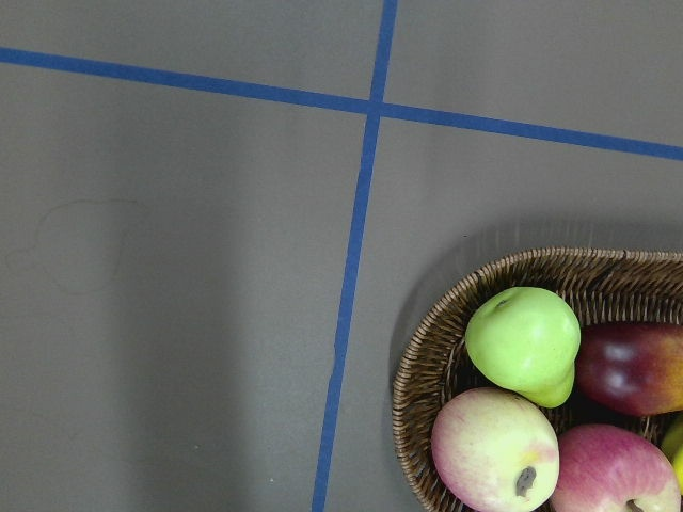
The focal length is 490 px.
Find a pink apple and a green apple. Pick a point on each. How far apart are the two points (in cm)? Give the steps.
Pink apple: pixel (494, 443), depth ≈ 31.1 cm
Green apple: pixel (523, 336), depth ≈ 30.9 cm
Offset across the image ≈ 7.0 cm
Depth offset = 31.1 − 30.9 = 0.2 cm
Distance = √(offset across the image² + depth offset²) = √(7.0² + 0.2²) = 7.0 cm
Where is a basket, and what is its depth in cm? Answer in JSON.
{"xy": [608, 285], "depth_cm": 36.6}
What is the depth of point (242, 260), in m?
0.36
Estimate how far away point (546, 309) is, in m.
0.31
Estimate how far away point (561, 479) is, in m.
0.33
